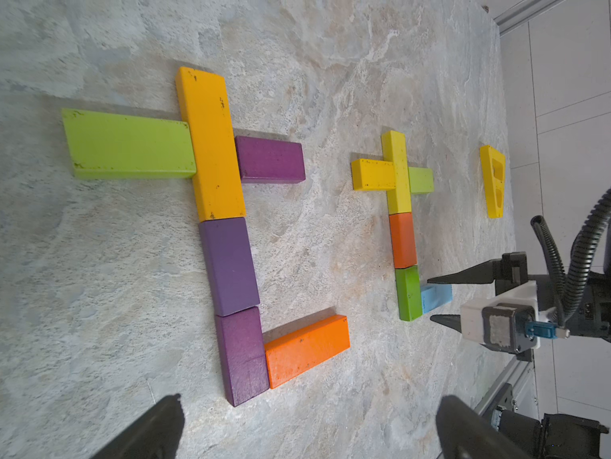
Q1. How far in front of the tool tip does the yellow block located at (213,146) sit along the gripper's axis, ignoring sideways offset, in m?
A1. Projected onto the approach axis, the distance from the fingertips to the yellow block located at (213,146) comes to 0.123 meters.

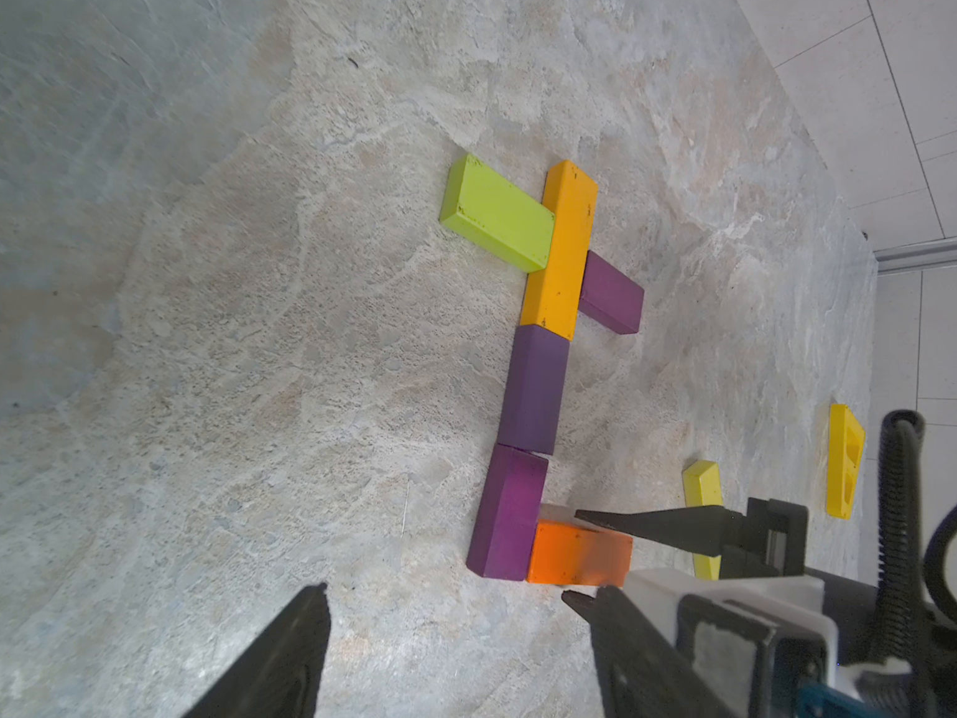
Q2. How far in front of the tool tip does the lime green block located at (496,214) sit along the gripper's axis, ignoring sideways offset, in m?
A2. Projected onto the approach axis, the distance from the fingertips to the lime green block located at (496,214) comes to 0.146 meters.

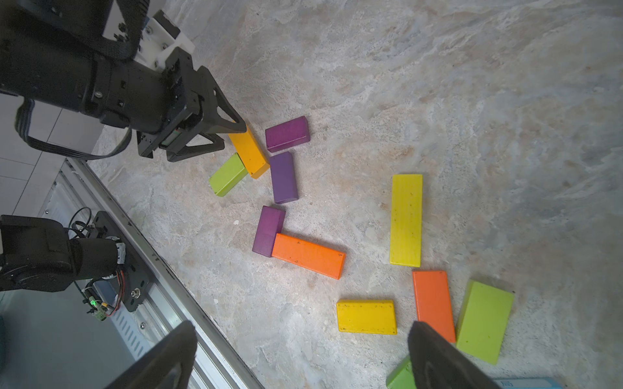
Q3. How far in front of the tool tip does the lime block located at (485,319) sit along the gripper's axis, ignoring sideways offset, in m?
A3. Projected onto the approach axis, the distance from the fingertips to the lime block located at (485,319) comes to 0.073 meters.

